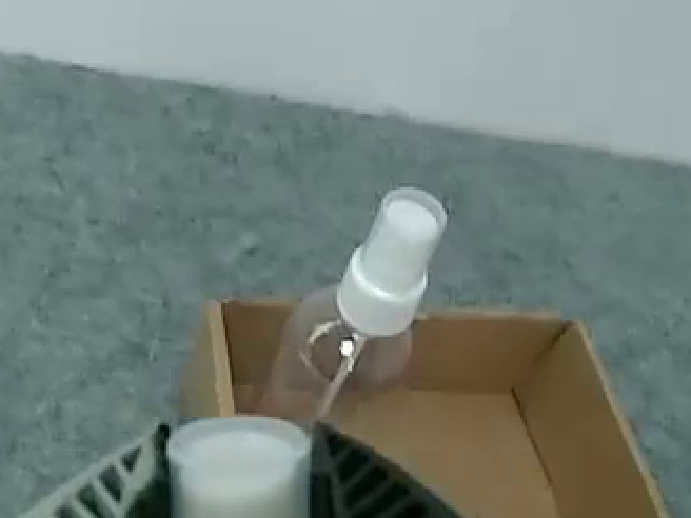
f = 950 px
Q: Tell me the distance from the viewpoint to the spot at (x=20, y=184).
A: About 491 millimeters from the camera.
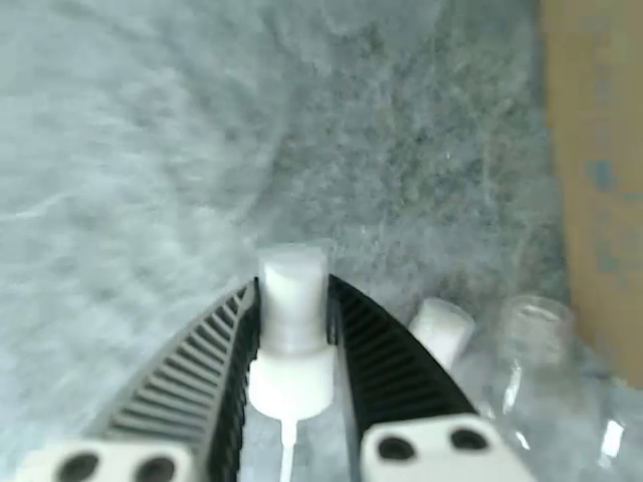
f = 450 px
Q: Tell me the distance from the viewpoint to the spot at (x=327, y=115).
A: About 127 millimeters from the camera.
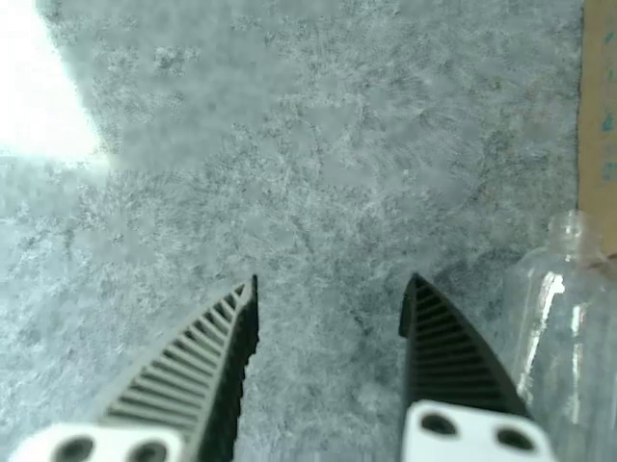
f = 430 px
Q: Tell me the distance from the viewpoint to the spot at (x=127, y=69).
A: About 226 millimeters from the camera.
